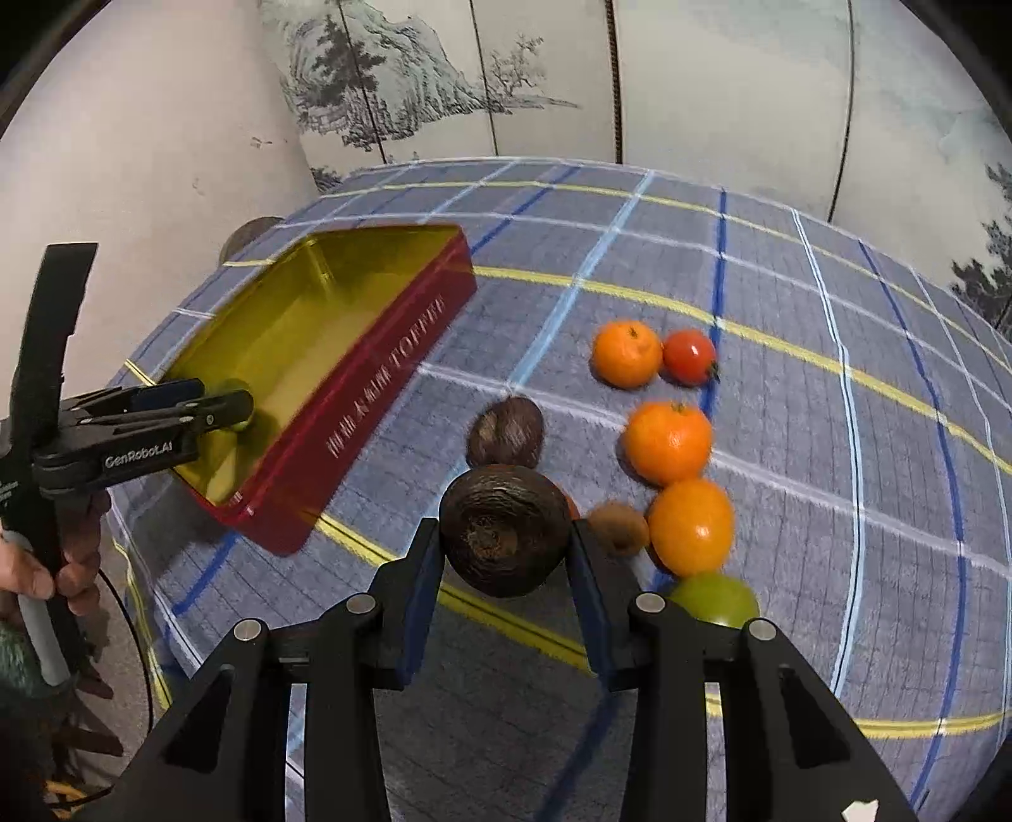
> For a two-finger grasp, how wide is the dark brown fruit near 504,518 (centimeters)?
3.7
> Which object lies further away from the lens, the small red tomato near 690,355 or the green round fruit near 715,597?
small red tomato
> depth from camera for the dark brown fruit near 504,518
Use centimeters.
10.4
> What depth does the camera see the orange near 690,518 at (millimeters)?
128
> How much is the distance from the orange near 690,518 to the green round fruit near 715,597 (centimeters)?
3.2
